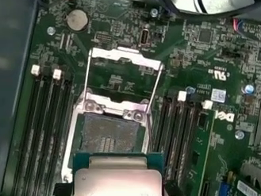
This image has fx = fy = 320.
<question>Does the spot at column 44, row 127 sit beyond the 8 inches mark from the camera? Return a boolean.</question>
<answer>true</answer>
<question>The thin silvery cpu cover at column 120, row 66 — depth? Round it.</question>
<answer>The depth is 12 inches.</answer>
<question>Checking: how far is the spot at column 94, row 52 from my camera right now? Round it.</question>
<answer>Estimated at 12 inches.</answer>
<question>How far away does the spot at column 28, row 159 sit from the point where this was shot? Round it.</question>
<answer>The depth is 12 inches.</answer>
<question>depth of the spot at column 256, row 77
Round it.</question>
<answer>12 inches from the camera.</answer>
